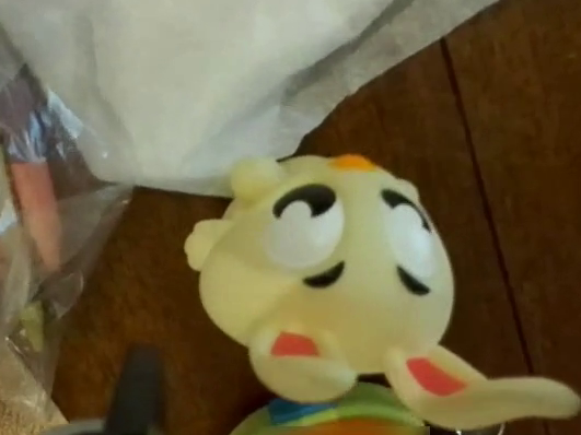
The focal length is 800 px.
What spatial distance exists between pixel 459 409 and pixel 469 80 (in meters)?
0.131

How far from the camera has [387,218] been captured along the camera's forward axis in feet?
0.597

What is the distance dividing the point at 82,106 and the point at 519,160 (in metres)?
0.140

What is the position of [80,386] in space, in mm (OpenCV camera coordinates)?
(-74, 60, 275)

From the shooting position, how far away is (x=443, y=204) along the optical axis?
27.0cm

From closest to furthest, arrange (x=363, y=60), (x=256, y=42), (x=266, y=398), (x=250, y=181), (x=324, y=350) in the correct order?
(x=324, y=350) → (x=250, y=181) → (x=256, y=42) → (x=363, y=60) → (x=266, y=398)

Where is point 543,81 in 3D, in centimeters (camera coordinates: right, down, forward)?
(7.9, -4.2, 26.1)

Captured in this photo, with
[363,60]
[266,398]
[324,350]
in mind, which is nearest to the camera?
[324,350]

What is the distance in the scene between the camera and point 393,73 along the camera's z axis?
10.02 inches

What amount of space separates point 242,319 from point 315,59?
88 mm

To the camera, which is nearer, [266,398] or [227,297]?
[227,297]

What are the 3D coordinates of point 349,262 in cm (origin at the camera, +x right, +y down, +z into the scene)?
(1.3, 1.0, 17.5)

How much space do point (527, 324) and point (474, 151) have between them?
0.068 metres

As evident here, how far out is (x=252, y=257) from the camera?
18.2 cm

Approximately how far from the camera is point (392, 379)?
0.169m

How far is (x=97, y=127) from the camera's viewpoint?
0.240 metres

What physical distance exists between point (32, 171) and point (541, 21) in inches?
6.31

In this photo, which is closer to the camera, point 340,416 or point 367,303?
point 367,303

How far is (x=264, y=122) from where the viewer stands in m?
0.246

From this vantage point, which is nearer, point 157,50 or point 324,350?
point 324,350

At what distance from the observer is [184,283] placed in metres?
0.268

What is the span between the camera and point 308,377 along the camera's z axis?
168 millimetres

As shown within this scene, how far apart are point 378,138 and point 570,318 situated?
9.8cm
